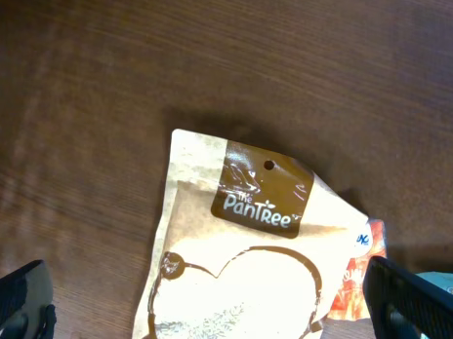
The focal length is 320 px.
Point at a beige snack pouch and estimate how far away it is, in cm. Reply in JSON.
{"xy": [253, 249], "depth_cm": 24.6}
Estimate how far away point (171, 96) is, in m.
0.28
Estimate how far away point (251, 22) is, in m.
0.28
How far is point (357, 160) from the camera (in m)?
0.27
